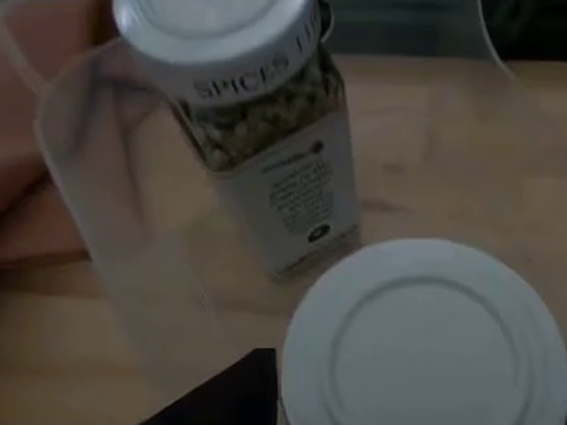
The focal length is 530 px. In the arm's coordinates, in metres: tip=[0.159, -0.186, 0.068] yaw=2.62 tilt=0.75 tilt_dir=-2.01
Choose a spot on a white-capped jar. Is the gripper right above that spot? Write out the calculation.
White-capped jar: at (422, 370)
Spot straight below the gripper: (412, 369)
Gap right in the picture: about 0.001 m
Gap up in the picture: about -0.005 m
Picture right, in the arm's axes = (cos(yaw), sin(yaw)) = (cos(2.62), sin(2.62)) = (-0.867, 0.498)
Picture up, in the arm's axes = (-sin(yaw), cos(yaw)) = (-0.498, -0.867)
Move = gap right * picture right + gap up * picture up = 0.001 * (-0.867, 0.498) + (-0.005) * (-0.498, -0.867) = (0.002, 0.005) m
New position = tip + move = (0.159, -0.186) + (0.002, 0.005) = (0.161, -0.181) m
Distance to move = sqrt(0.002^2 + 0.005^2) = 0.005 m
Lined up (within 0.02 m)? 0.005 < 0.02, so yes
